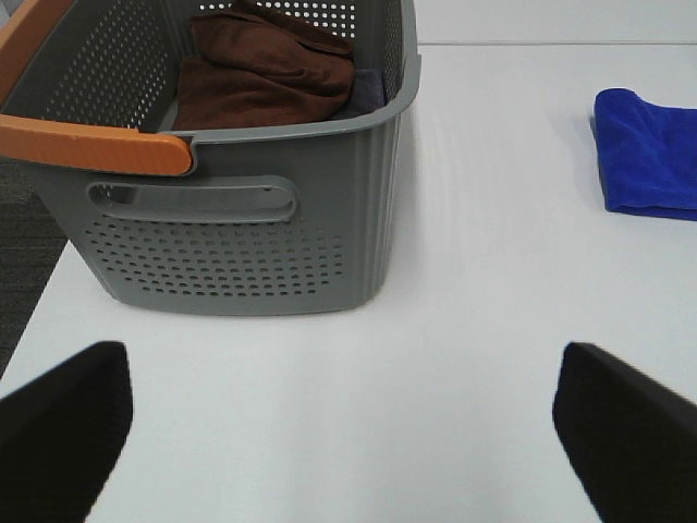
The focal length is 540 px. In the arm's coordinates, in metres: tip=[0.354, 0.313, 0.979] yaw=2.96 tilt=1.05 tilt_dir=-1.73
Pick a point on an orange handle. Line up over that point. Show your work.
Orange handle: pixel (92, 147)
Where the gripper would land: below the picture
Gap right in the picture: about -0.129 m
Gap up in the picture: about 0.156 m
Picture right, in the arm's axes = (cos(yaw), sin(yaw)) = (cos(2.96), sin(2.96)) = (-0.984, 0.181)
Picture up, in the arm's axes = (-sin(yaw), cos(yaw)) = (-0.181, -0.984)
Move = gap right * picture right + gap up * picture up = -0.129 * (-0.984, 0.181) + 0.156 * (-0.181, -0.984) = (0.099, -0.177) m
Goal = tip + move = (0.354, 0.313) + (0.099, -0.177) = (0.453, 0.136) m
Length of the move = sqrt(0.099^2 + (-0.177)^2) = 0.203 m
Lined up before moving (within 0.02 m)? 0.203 >= 0.02, so no
